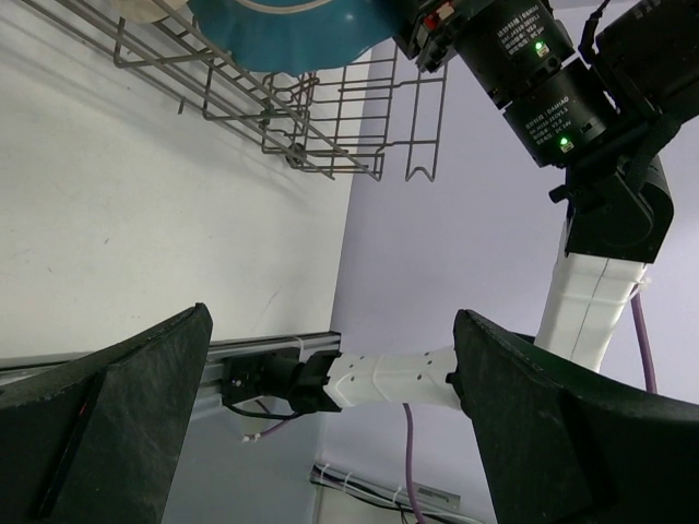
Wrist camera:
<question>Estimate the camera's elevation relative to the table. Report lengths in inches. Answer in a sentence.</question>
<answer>It's 15.1 inches up.</answer>
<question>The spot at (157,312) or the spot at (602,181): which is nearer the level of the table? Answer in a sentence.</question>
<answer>It's the spot at (157,312).</answer>
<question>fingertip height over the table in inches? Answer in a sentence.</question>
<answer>The tips are 12.6 inches up.</answer>
